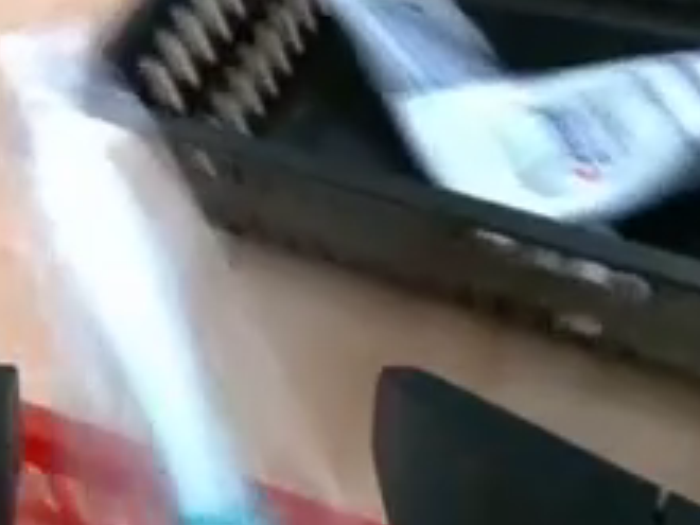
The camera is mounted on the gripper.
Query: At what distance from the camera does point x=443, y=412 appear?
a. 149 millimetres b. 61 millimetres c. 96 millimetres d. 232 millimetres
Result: c. 96 millimetres
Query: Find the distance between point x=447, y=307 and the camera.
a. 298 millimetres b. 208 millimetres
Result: b. 208 millimetres
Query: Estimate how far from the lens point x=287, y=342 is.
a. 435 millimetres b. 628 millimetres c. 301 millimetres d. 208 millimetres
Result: d. 208 millimetres
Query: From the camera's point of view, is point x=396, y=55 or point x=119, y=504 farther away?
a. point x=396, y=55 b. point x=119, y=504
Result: a. point x=396, y=55
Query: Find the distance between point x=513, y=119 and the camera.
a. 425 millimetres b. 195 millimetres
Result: b. 195 millimetres
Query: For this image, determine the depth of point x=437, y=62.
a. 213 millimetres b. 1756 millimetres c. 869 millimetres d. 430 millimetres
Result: a. 213 millimetres
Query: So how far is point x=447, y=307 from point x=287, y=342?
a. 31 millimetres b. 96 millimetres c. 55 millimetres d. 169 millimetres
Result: a. 31 millimetres
